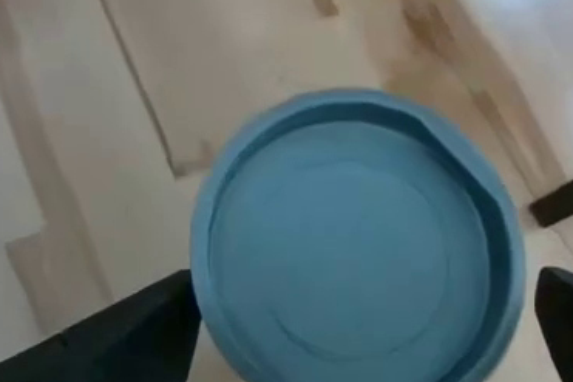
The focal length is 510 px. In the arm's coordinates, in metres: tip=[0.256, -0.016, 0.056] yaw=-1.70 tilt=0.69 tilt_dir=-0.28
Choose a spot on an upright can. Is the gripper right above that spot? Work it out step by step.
Upright can: at (356, 324)
Going straight down, the gripper lands at: (383, 299)
Error right in the picture ≈ -0.008 m
Error up in the picture ≈ -0.007 m
Picture right, in the arm's axes = (cos(yaw), sin(yaw)) = (cos(-1.70), sin(-1.70)) = (-0.129, -0.992)
Picture up, in the arm's axes = (-sin(yaw), cos(yaw)) = (0.992, -0.129)
Move = error right · picture right + error up · picture up = -0.008 · (-0.129, -0.992) + (-0.007) · (0.992, -0.129) = (-0.006, 0.009) m
Target = tip + move = (0.256, -0.016) + (-0.006, 0.009) = (0.250, -0.007) m
Distance to move = √((-0.006)² + 0.009²) = 0.011 m
Lined up (within 0.02 m)? 0.011 < 0.02, so yes
